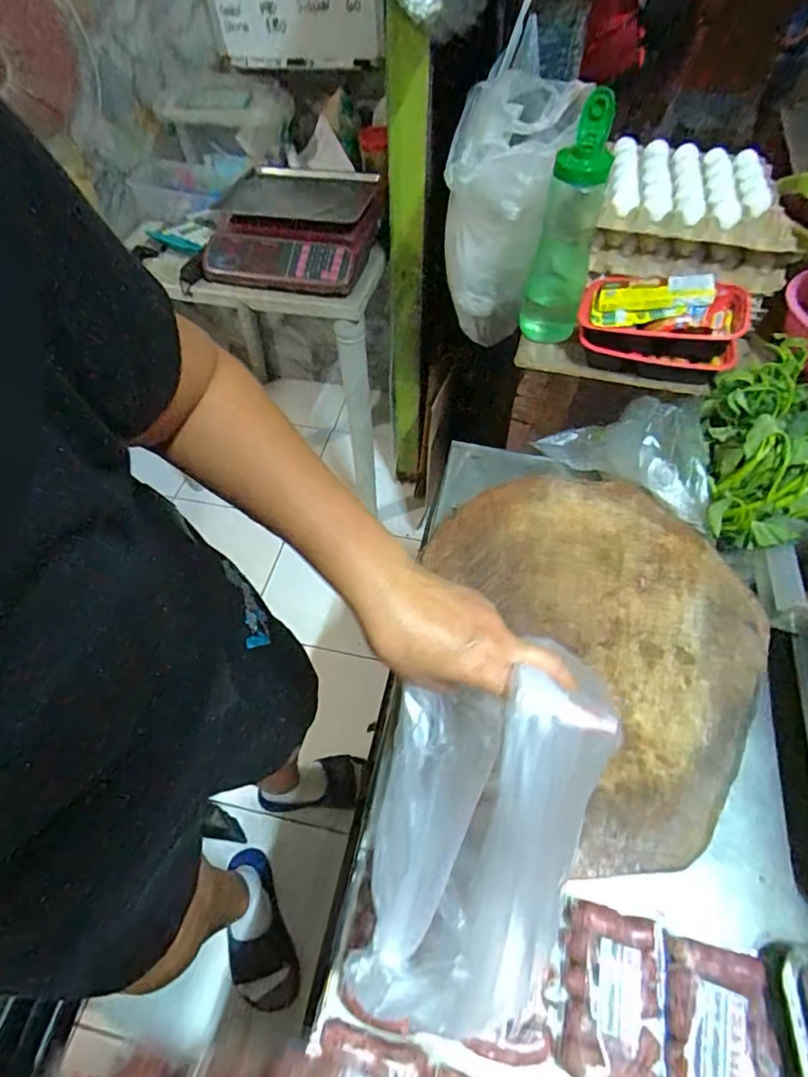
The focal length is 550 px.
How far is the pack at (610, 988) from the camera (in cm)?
49.3
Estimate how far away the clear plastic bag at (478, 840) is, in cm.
40.2
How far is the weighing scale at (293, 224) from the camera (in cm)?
116.1
